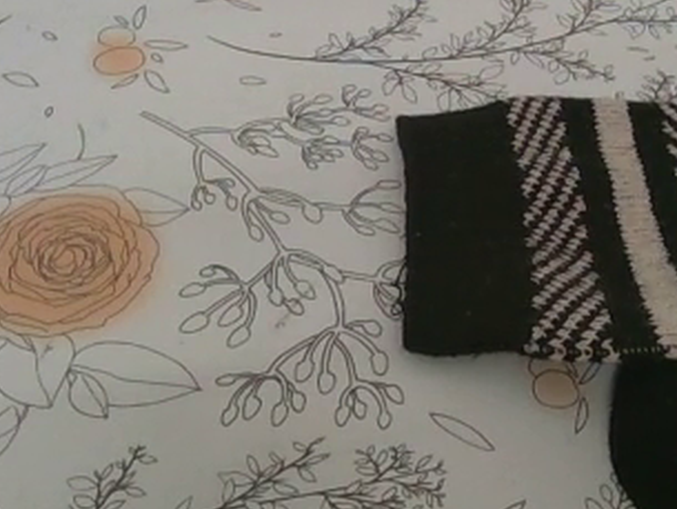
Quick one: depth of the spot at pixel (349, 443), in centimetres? The depth is 16.9 cm.
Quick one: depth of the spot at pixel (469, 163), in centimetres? The depth is 20.5 cm.
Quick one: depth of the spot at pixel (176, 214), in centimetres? The depth is 20.4 cm.
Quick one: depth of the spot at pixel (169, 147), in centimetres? The depth is 21.7 cm.
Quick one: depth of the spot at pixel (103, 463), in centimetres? The depth is 16.8 cm.
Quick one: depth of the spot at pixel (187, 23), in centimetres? The depth is 24.7 cm.
